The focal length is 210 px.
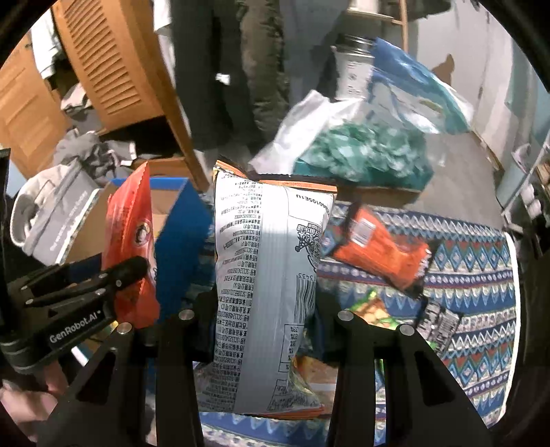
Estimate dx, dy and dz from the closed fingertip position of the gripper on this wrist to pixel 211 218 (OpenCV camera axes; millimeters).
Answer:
(-101, -43, 252)

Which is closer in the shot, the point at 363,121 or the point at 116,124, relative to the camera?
the point at 363,121

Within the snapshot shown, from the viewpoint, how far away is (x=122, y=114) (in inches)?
24.22

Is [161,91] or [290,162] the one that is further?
[161,91]

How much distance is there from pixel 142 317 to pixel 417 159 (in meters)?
0.52

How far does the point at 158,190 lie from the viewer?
338 millimetres

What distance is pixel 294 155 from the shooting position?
1.453ft

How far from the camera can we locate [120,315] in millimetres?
128

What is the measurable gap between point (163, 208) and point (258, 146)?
304 mm

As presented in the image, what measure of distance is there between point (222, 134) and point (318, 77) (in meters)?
0.30

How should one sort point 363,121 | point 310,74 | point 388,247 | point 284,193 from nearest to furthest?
point 284,193
point 388,247
point 310,74
point 363,121

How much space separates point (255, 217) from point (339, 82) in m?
0.64

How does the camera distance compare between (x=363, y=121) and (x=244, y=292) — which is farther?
(x=363, y=121)

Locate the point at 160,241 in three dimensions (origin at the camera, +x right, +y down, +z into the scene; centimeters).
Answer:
(-13.4, 2.5, 24.5)

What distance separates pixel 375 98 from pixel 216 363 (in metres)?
0.53

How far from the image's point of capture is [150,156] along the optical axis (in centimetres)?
91.8

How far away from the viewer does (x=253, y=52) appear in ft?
1.10

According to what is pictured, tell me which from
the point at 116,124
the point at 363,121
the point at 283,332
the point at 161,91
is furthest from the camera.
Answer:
the point at 116,124

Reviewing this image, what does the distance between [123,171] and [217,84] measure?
69.7 centimetres

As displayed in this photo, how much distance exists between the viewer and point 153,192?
0.35 meters

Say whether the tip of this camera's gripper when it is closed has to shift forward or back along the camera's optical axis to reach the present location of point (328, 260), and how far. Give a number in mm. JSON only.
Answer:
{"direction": "forward", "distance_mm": 181}

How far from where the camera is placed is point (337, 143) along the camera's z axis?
382mm

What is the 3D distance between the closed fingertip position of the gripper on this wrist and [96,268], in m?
0.16

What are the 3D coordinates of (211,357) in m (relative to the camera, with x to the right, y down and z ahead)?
(-0.021, 0.052, 0.068)

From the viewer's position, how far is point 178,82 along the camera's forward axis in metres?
0.45

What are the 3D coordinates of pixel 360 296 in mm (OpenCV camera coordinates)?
(137, 108, 274)

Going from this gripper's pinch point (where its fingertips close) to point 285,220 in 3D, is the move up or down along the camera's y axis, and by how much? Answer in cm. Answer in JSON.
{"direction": "up", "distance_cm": 3.7}
